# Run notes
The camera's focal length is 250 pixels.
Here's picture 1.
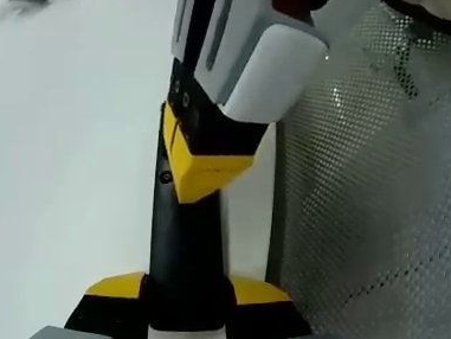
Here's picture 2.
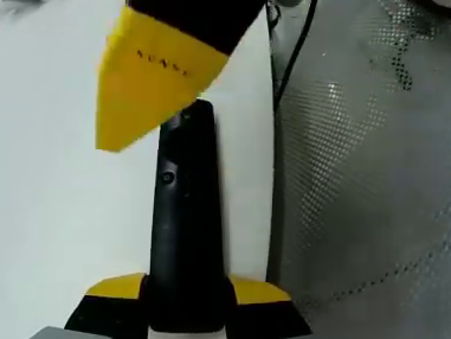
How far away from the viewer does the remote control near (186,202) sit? 12.3 centimeters
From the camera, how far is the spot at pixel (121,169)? 15.8 centimeters
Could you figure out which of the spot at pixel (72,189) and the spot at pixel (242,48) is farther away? the spot at pixel (242,48)
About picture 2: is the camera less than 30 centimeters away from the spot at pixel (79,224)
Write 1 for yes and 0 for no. 1
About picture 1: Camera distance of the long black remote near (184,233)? 12.6 centimeters
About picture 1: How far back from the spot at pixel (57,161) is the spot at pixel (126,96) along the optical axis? 4.2 centimeters
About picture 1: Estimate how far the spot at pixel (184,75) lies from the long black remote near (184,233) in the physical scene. 7.8 centimeters
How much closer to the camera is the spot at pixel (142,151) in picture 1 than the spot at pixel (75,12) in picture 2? 11.7 centimeters
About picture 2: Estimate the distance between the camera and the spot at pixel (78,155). 15.8 centimeters
